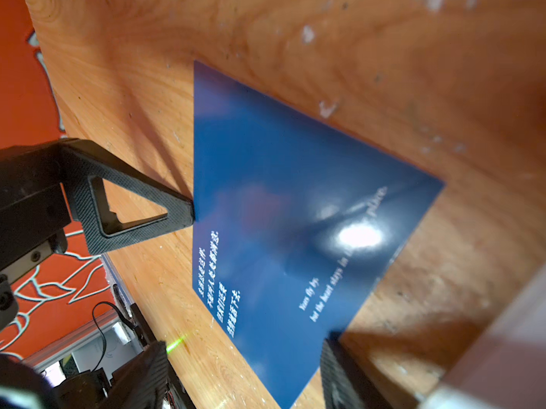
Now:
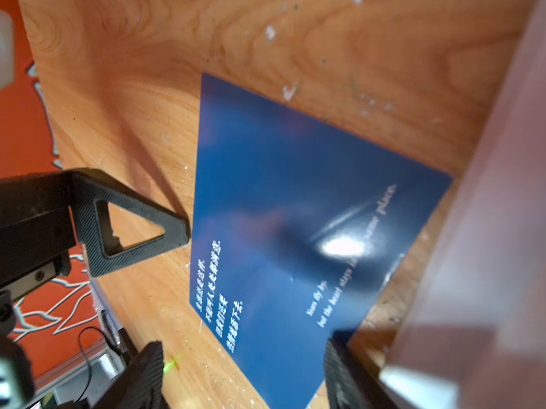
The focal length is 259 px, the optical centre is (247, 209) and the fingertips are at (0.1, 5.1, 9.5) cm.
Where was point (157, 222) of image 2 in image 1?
[159, 202]
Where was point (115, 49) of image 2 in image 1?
[119, 28]
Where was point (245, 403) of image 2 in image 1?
[256, 399]
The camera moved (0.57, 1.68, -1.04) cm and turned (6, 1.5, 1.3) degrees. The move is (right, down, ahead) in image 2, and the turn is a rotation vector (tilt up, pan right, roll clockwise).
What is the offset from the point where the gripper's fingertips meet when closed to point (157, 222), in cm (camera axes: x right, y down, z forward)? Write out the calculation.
Match in image 1: (159, 202)
Lens distortion: small
With the camera's turn undone = (159, 202) rotated by (-6, -1.5, -1.3) degrees = (151, 231)
Parallax in y = 231 - 222 = 9 px, too small to triangulate
Depth by eye ≈ 16.0 cm
Right of the camera = (x - centre x) * depth / focal length = (157 - 247) * 16.0 / 259 = -5.6 cm
Down from the camera = (y - centre y) * depth / focal length = (222 - 209) * 16.0 / 259 = 0.8 cm
Offset = (right, down, depth) - fingertips = (-5.6, 0.8, 16.0) - (0.1, 5.1, 9.5) = (-5.7, -4.3, 6.5) cm
If I closed now, would that point be between the fingertips? no
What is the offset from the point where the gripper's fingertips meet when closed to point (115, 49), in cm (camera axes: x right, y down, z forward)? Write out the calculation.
Match in image 1: (119, 28)
Lens distortion: small
With the camera's turn undone = (119, 28) rotated by (-6, -1.5, -1.3) degrees = (115, 67)
Parallax in y = 67 - 49 = 18 px
Pixels from centre = 67 - 209 = -142 px
Depth = (focal length * move down - pixels from centre * move ahead) / parallax = (259 * 1.68 - (-142) * (-1.04)) / 18 = (435.12 - 147.68) / 18 = 287.44 / 18 = 16.0 cm
Right of the camera ≈ -8.2 cm
Down from the camera ≈ -9.3 cm
Offset = (right, down, depth) - fingertips = (-8.2, -9.3, 16.0) - (0.1, 5.1, 9.5) = (-8.3, -14.4, 6.5) cm
If I closed now, would that point be between the fingertips? no
